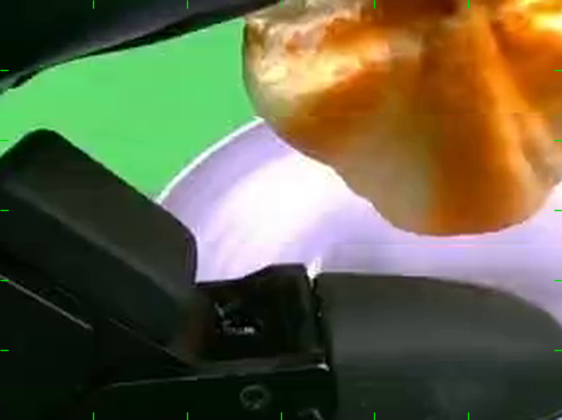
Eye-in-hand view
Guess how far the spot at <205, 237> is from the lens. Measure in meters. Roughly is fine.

0.25 metres

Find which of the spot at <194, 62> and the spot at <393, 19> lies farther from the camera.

the spot at <194, 62>

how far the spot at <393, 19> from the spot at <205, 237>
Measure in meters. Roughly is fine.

0.12 metres

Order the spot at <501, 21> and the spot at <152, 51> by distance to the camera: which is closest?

the spot at <501, 21>

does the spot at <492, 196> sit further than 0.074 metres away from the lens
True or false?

true

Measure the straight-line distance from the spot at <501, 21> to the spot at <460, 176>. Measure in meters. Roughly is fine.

0.03 metres

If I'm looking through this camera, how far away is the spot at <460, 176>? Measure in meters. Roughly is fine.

0.17 metres

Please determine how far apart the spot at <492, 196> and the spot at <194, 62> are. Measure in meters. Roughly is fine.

0.26 metres

